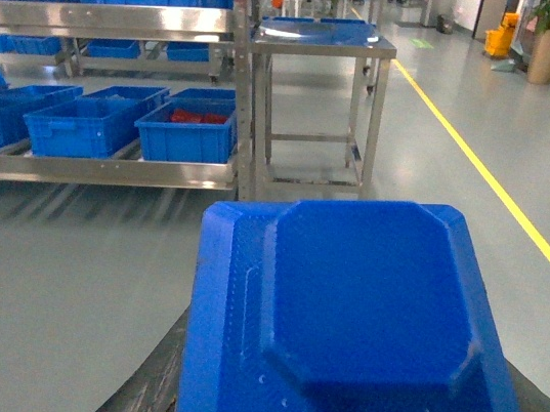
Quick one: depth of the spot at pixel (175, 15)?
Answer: 130.3 cm
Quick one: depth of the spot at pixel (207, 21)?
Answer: 130.9 cm
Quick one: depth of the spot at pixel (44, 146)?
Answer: 164.9 cm
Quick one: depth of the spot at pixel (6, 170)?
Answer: 164.1 cm
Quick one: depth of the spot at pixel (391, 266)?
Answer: 6.4 cm
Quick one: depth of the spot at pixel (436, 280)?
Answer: 6.3 cm
